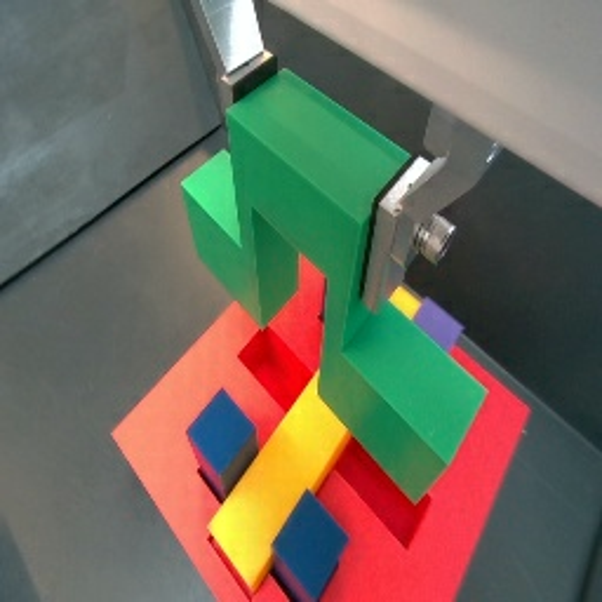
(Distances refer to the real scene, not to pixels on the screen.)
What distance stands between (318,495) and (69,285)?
31.8cm

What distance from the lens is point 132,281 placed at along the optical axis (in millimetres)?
402

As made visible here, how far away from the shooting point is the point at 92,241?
1.397 ft

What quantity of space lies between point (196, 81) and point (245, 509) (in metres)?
0.441

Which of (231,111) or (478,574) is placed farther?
(478,574)

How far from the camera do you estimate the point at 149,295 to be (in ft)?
1.291

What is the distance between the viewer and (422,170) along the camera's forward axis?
0.114 m

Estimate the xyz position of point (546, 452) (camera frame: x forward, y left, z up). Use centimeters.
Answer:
(33.0, -22.9, -10.4)

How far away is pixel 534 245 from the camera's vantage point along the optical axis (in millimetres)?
305

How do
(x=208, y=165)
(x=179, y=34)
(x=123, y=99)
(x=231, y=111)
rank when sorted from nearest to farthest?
1. (x=231, y=111)
2. (x=208, y=165)
3. (x=123, y=99)
4. (x=179, y=34)

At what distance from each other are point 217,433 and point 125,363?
18.4 centimetres

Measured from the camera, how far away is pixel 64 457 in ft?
1.034

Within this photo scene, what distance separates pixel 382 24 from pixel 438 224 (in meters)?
0.054

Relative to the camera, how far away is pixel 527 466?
32.4 centimetres

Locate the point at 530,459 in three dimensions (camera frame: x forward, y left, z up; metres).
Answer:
(0.327, -0.212, -0.107)

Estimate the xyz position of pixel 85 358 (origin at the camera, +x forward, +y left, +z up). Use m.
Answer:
(0.358, 0.205, -0.043)

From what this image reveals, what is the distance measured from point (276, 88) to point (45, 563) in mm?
314

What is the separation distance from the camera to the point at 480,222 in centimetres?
32.8

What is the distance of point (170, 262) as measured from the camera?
16.34 inches

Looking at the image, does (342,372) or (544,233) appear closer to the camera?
(342,372)

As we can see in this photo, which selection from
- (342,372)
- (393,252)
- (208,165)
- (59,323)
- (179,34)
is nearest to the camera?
(393,252)

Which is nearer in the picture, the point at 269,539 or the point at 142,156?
the point at 269,539

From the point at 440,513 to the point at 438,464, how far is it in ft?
0.456
